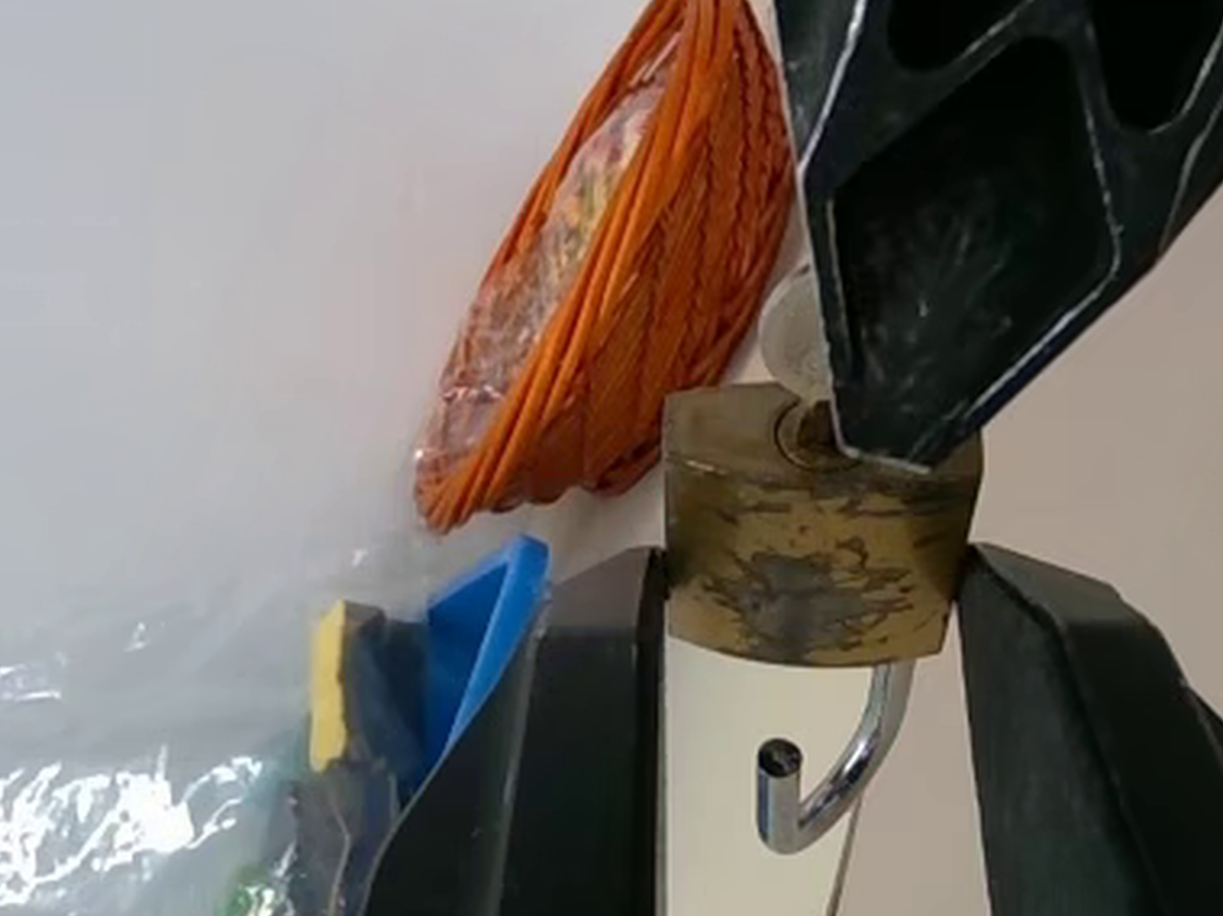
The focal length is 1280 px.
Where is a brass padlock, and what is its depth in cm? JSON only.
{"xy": [818, 559], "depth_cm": 9.6}
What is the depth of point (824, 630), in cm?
9.9
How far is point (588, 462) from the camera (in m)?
0.497
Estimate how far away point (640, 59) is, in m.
0.618
